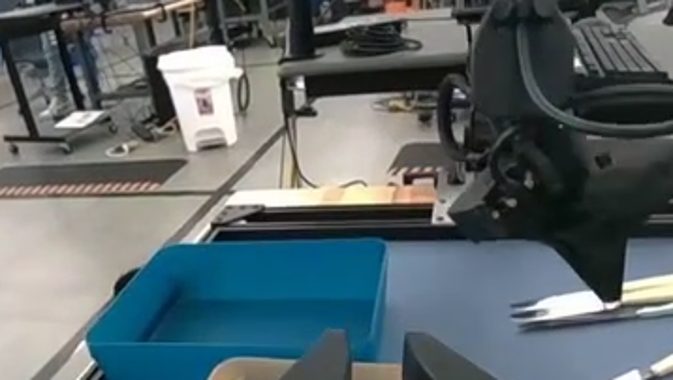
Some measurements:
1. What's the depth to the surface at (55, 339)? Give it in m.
~2.17 metres
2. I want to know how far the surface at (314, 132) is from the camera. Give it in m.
~3.96 metres
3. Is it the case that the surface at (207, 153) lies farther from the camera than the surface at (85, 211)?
yes
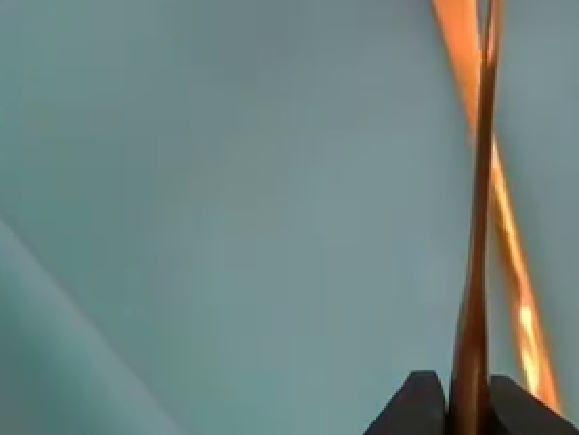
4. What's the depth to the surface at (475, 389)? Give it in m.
~0.09 metres
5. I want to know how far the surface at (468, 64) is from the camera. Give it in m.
~0.17 metres
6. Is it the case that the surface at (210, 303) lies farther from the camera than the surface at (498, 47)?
yes
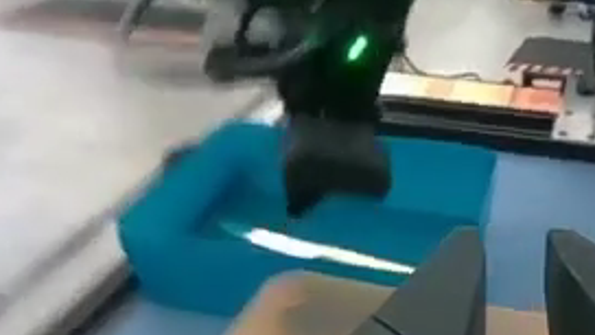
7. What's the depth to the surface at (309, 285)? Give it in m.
~0.45 metres
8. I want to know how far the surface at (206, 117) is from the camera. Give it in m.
~2.91 metres
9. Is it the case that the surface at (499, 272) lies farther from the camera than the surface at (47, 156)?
no
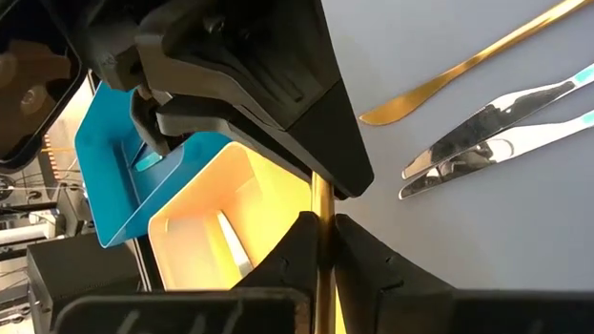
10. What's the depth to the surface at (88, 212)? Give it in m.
~2.82 metres
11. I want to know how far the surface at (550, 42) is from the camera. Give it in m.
~0.18 metres
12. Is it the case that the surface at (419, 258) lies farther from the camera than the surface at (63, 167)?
no
